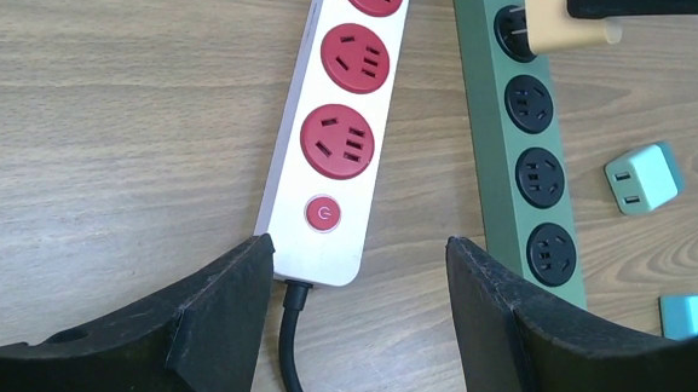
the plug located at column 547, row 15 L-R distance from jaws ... right 10 cm
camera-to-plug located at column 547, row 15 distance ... 25 cm
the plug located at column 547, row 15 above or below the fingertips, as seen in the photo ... above
